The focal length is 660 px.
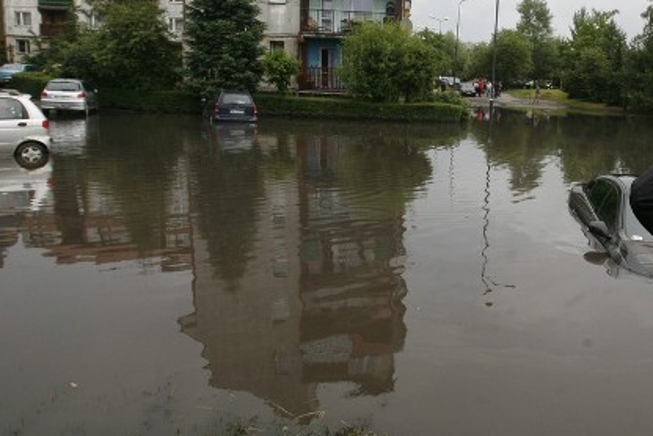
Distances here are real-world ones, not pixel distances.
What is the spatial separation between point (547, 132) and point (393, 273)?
2404 centimetres

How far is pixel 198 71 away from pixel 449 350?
97.0 ft

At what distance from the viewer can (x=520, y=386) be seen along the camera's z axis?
16.3ft

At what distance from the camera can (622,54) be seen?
1878 inches

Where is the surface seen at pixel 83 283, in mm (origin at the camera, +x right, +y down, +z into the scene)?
(-2520, 687, 7623)

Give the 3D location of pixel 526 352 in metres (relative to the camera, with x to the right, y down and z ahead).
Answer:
(1.76, 1.18, 5.61)

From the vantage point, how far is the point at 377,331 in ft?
20.1

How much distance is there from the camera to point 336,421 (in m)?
4.51

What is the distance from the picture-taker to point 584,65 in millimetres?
53443

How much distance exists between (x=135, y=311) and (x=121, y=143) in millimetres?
14470

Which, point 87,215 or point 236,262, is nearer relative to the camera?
point 236,262

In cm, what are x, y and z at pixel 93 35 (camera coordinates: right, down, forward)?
(-1224, -990, 3803)

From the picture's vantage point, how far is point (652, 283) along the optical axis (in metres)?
7.16

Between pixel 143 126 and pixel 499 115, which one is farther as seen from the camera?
pixel 499 115

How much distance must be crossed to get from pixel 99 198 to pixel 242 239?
12.6 ft

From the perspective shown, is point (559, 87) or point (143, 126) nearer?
point (143, 126)

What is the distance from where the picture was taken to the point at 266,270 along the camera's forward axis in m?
7.97

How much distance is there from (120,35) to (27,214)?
25.8 meters

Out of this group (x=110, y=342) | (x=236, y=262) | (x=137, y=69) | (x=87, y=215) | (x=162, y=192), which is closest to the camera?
(x=110, y=342)

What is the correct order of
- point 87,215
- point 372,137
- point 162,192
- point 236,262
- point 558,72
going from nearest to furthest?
point 236,262
point 87,215
point 162,192
point 372,137
point 558,72

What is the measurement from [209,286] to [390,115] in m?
24.2

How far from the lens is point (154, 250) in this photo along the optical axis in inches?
351

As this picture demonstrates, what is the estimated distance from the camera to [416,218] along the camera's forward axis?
10896 mm
